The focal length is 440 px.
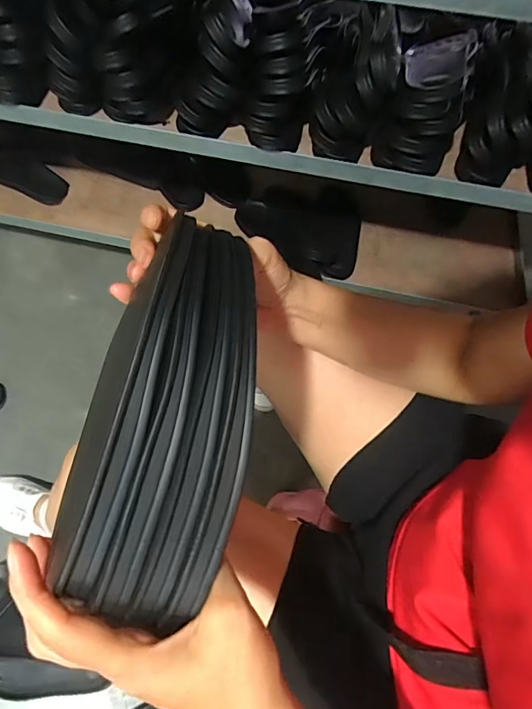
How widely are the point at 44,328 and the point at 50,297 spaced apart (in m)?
0.087

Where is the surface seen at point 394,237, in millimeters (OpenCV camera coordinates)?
(254, -246, 957)

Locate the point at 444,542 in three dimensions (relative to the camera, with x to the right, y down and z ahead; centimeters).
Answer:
(13.7, 14.9, 38.2)

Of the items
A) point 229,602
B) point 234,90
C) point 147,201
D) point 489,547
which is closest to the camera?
point 229,602

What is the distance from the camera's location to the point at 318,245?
953mm

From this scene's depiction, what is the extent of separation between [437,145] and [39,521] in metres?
0.832

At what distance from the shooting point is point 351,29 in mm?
677

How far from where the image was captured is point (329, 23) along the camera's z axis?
689 mm

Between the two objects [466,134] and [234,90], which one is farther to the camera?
[466,134]

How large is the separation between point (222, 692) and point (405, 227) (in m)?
0.927

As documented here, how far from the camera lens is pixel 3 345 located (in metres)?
0.900

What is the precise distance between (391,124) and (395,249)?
357 mm

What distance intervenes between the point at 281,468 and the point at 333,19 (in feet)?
2.635

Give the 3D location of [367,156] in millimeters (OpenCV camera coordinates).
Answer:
(146, -303, 693)

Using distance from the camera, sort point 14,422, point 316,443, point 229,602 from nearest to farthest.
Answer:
point 229,602 → point 316,443 → point 14,422

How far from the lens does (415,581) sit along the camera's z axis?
0.373 m

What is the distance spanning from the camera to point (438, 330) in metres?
0.416

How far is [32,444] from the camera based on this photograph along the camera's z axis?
840 millimetres

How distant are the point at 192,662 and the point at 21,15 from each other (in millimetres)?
848

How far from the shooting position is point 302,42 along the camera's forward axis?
22.40 inches

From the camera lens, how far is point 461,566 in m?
0.365

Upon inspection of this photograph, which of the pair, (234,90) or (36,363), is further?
(36,363)

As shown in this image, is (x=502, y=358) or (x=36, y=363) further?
(x=36, y=363)
